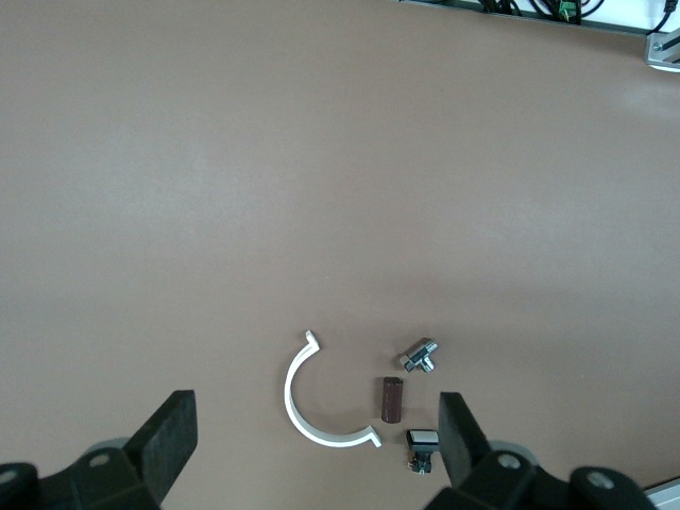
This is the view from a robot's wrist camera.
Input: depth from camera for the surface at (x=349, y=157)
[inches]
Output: Close to 23.4 in.
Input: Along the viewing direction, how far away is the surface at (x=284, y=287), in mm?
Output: The surface at (x=284, y=287) sits about 602 mm away.
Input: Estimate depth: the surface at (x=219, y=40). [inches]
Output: I'd say 22.5 in.
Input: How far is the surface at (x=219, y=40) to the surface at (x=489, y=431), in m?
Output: roughly 0.703 m
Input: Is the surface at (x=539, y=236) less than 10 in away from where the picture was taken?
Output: No.
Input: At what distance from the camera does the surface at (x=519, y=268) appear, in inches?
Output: Approximately 24.4 in.
